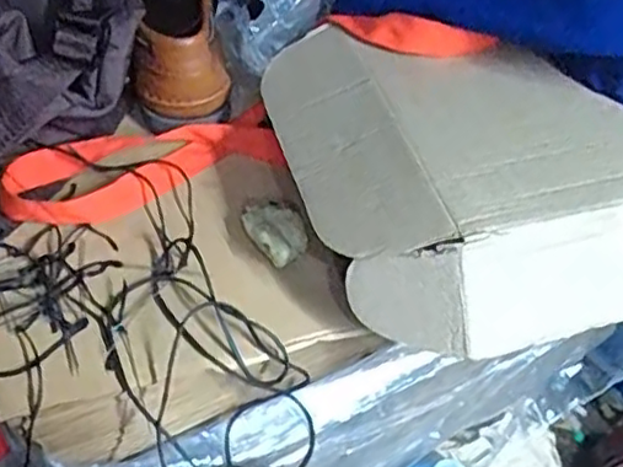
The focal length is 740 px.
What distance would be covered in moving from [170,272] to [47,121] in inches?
4.94

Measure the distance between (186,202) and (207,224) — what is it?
0.022 metres

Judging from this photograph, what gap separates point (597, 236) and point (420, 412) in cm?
17.2

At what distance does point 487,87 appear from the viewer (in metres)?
0.466

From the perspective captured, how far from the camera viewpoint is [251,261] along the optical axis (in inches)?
18.30

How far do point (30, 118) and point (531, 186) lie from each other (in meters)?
0.303

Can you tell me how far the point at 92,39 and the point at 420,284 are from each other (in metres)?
0.255

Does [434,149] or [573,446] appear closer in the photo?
[434,149]

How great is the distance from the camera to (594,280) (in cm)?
41.9

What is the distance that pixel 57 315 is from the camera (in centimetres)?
42.1

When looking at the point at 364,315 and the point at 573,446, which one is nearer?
the point at 364,315

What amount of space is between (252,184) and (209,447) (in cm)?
17.0

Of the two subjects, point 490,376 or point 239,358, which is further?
point 490,376

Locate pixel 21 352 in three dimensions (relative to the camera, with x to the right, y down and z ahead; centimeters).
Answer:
(-16.2, 6.6, 40.9)

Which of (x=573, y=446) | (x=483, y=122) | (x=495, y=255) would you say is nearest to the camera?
(x=495, y=255)

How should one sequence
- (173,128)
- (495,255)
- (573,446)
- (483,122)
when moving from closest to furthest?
(495,255)
(483,122)
(173,128)
(573,446)

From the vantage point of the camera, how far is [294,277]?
1.515 ft

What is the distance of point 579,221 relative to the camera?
0.410 metres

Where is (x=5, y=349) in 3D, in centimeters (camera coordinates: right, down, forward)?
(-17.1, 6.5, 40.8)

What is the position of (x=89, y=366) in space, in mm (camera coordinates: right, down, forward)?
(-124, 74, 409)

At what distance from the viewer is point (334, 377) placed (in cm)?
46.3

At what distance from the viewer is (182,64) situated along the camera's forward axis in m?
0.475

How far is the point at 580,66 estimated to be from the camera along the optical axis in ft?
1.465
